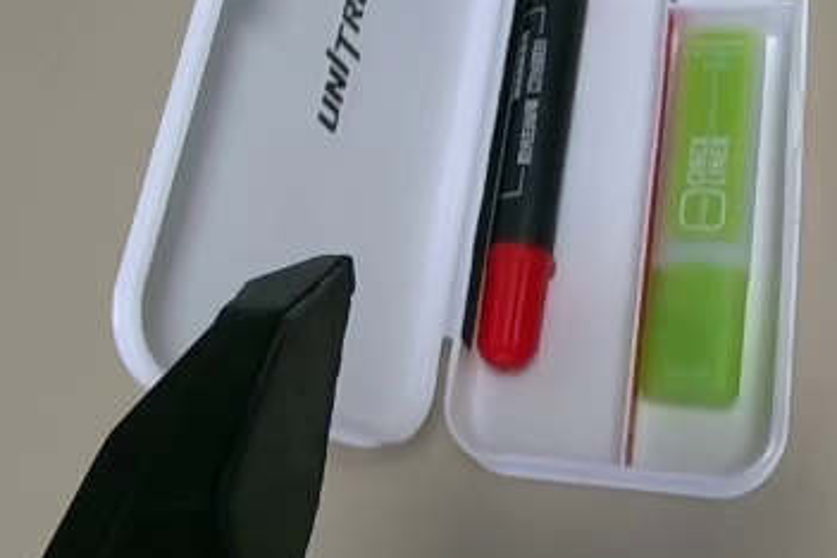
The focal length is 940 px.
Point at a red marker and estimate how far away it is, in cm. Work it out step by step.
Pixel: (518, 268)
Edges: (501, 161), (560, 169)
Apparent span = sqrt((560 - 501)^2 + (169 - 161)^2) = 60 px
Actual span: about 1.6 cm
Distance from the camera = focal length * actual span / apparent span = 940 * 1.6 / 60 = 25.1 cm
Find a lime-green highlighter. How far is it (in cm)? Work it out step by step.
Pixel: (704, 220)
Edges: (657, 211), (752, 221)
Apparent span = sqrt((752 - 657)^2 + (221 - 211)^2) = 96 px
Actual span: about 2.5 cm
Distance from the camera = focal length * actual span / apparent span = 940 * 2.5 / 96 = 24.5 cm
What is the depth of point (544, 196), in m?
0.258
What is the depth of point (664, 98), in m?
0.267
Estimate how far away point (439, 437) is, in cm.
25.1
